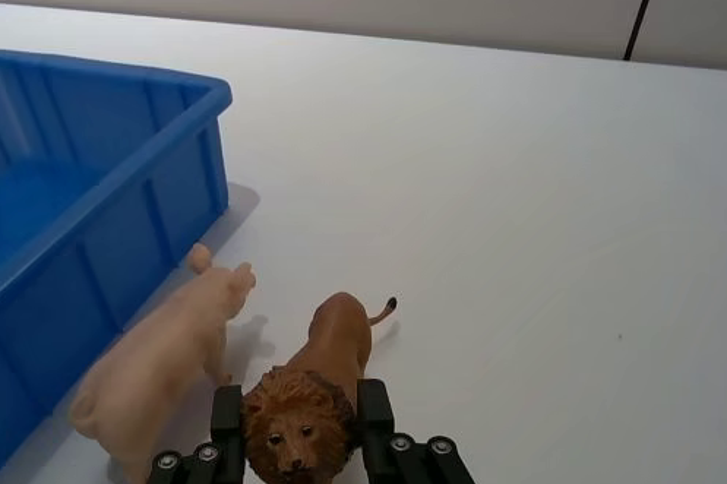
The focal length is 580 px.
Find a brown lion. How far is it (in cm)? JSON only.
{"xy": [335, 332], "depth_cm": 18.6}
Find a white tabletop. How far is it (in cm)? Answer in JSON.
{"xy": [550, 184], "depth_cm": 33.0}
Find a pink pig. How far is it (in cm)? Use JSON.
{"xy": [163, 379], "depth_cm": 19.2}
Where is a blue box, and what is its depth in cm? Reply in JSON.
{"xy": [135, 234], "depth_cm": 26.1}
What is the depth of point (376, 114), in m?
0.406
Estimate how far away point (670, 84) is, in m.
0.400
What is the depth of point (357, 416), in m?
0.161
